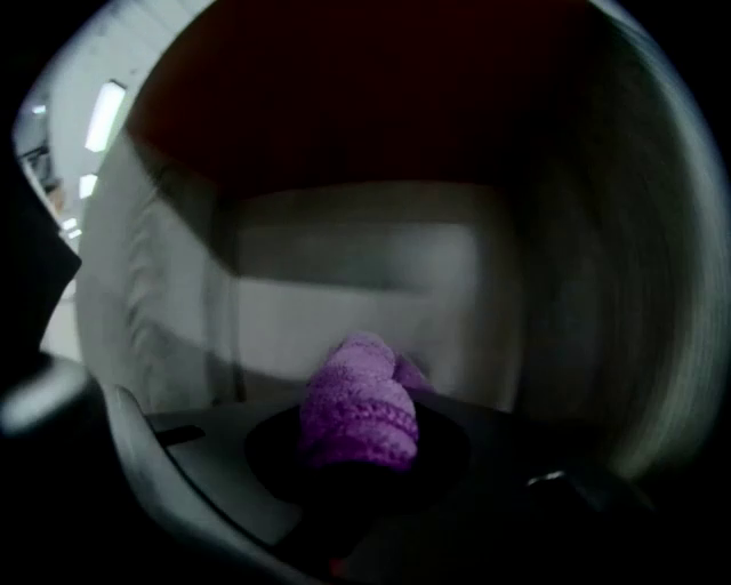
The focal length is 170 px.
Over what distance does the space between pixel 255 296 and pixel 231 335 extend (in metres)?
0.050

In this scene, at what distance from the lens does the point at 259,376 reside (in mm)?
149

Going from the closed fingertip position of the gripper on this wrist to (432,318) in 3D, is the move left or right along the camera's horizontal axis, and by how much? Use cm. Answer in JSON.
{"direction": "right", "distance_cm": 6.0}

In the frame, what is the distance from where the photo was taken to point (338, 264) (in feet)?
0.459

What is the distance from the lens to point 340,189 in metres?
0.139

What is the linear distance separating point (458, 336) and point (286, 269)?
0.519ft

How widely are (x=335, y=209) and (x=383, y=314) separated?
99 millimetres

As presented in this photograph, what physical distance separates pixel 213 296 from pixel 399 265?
16.9cm

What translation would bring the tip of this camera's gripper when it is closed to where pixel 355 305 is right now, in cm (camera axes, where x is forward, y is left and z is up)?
(3.2, 0.1, 4.2)

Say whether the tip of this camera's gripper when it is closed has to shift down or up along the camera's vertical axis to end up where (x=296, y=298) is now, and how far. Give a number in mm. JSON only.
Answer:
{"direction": "up", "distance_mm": 47}

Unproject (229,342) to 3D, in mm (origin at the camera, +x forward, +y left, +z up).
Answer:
(144, 138, -51)

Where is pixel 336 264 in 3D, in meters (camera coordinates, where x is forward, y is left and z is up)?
(0.140, 0.024, 0.023)

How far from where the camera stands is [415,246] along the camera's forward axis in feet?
0.433

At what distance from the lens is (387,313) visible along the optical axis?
0.443 ft

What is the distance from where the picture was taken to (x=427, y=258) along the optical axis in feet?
0.429

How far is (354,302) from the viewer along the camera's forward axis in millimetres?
138

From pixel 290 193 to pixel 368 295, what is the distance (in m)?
0.122

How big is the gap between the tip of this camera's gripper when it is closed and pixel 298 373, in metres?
0.069

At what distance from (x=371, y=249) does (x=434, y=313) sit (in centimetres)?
7.2

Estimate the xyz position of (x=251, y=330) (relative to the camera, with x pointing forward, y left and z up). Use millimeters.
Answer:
(150, 111, -38)

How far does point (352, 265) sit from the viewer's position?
138 mm

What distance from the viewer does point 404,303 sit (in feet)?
0.438
